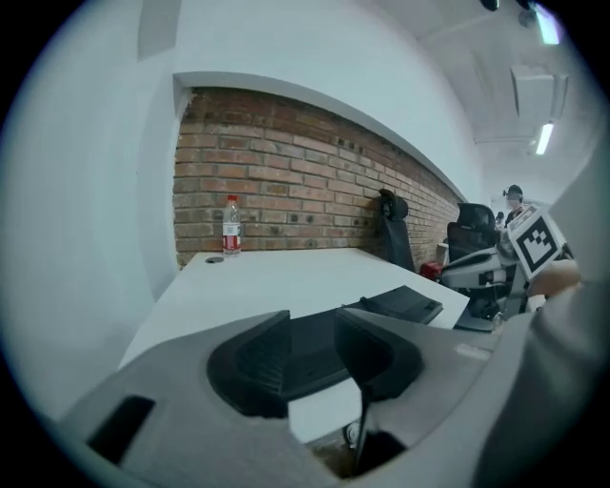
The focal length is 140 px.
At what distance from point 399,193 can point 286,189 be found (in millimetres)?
810

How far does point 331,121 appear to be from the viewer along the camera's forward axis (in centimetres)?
58.6

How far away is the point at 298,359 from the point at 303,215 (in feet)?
1.84

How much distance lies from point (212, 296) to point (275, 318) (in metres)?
0.28

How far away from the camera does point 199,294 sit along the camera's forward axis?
0.27 meters

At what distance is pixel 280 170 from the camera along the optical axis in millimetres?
564

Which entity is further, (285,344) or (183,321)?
(183,321)

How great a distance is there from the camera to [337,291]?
14.16 inches

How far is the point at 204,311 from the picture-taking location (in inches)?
8.96

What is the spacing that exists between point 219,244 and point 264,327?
0.57 metres

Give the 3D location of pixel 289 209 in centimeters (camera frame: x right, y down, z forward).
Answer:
(-8.1, -14.3, 61.9)

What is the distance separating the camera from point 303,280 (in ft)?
1.31

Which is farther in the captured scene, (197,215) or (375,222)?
(375,222)

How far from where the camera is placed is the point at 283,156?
0.56 m

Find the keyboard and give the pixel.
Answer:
(400, 303)

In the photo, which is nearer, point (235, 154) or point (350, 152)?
point (235, 154)

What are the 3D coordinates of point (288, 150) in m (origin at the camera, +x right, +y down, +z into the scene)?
(-0.083, -0.394, 0.554)

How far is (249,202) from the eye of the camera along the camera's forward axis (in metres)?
0.55
